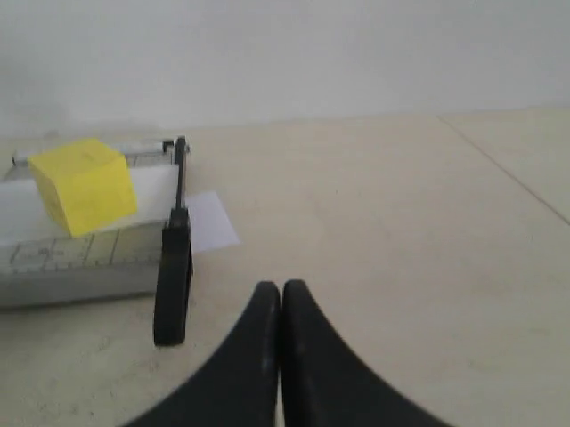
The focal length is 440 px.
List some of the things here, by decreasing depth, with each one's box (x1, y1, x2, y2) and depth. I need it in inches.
white paper sheet: [186, 191, 240, 253]; 18.0 in
white paper sheet: [0, 165, 177, 246]; 16.2 in
yellow cube: [28, 139, 136, 237]; 14.5 in
gray metal tray: [0, 149, 174, 310]; 14.0 in

